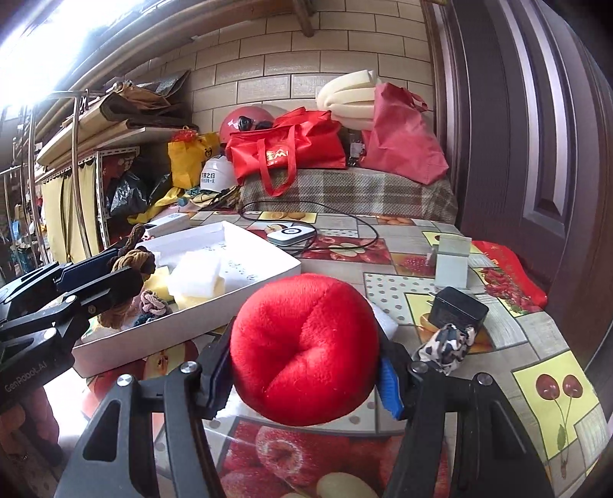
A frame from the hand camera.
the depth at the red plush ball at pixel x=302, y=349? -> Maybe 0.084m.
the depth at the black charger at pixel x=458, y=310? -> Maybe 0.208m.
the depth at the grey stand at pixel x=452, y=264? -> Maybe 0.302m.
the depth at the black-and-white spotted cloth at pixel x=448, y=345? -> Maybe 0.148m.
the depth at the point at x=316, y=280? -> Maybe 0.094m.
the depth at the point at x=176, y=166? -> Maybe 0.842m.
